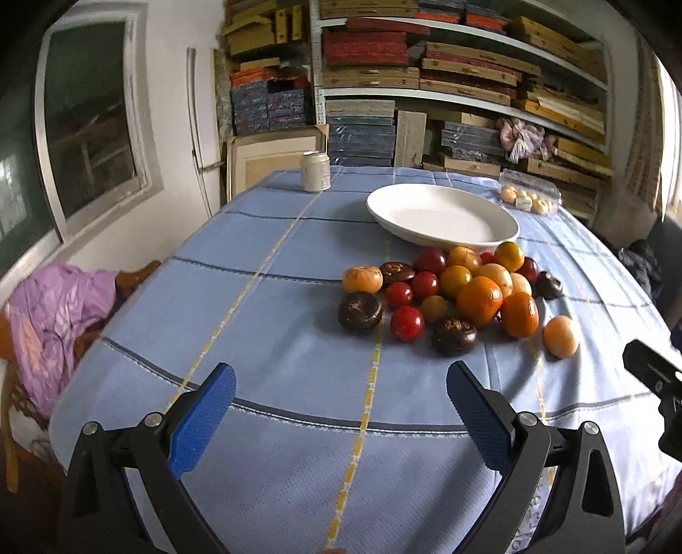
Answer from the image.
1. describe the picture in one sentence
A gripper camera view of a table with a blue cloth, holding a pile of mixed round produce, a white plate, a can and a clear container, with stacked flat boxes on shelves behind.
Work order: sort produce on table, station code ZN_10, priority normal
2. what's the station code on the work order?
ZN_10
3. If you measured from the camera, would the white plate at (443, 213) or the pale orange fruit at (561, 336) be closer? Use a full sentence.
Between the white plate at (443, 213) and the pale orange fruit at (561, 336), the lens is nearest to the pale orange fruit.
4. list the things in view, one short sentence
Gripper fingers, a blue tablecloth, assorted round produce, a white plate, a can, a clear plastic container, shelves of flat boxes, a window and a purple cloth.
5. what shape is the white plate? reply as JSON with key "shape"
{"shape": "round"}
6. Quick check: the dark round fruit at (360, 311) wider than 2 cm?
Yes.
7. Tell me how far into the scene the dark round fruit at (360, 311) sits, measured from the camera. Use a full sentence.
In this image, the depth of the dark round fruit at (360, 311) is roughly 23.1 cm.
